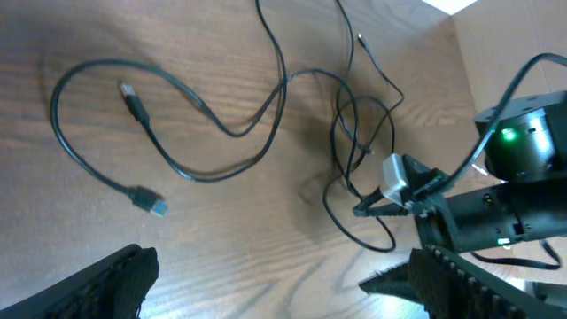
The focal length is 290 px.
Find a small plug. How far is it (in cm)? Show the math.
Position in the image: (146, 198)
Edges: (130, 192), (167, 209)
Apparent size = √((167 − 130)² + (209 − 192)²) = 41 px
Actual size ≈ 3.7 cm
Depth = focal length × actual size ÷ apparent size = 290 × 3.7 ÷ 41 = 26.2 cm
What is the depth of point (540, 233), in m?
0.251
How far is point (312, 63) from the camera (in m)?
0.457
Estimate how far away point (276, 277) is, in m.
0.347
